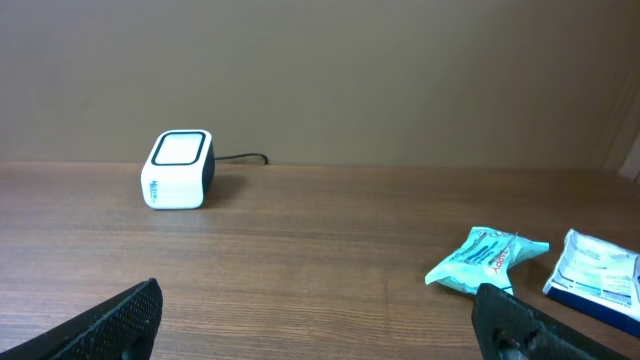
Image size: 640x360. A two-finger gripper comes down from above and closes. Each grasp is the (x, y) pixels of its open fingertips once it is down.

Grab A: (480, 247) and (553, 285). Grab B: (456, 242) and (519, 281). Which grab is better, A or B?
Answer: B

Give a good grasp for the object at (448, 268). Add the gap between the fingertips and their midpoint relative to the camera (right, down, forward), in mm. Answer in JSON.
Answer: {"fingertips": [[452, 247], [517, 284]], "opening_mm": 77, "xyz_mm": [187, 98, 366]}

